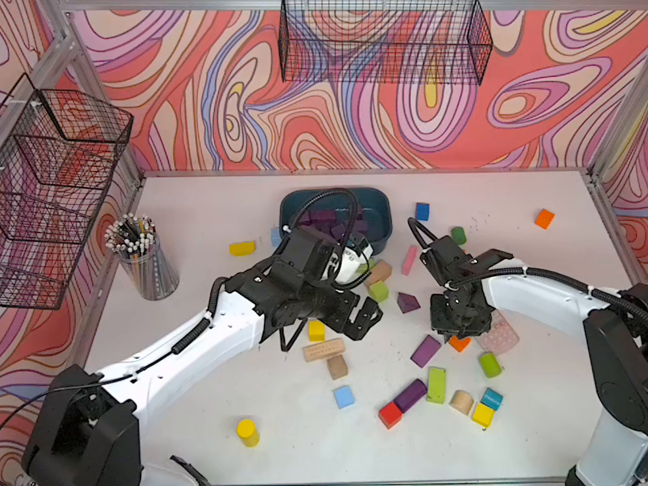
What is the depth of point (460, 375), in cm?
90.0
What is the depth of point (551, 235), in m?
1.114
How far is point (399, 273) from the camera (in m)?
1.041
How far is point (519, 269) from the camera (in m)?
0.649
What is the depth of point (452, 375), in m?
0.898
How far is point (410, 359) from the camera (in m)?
0.917
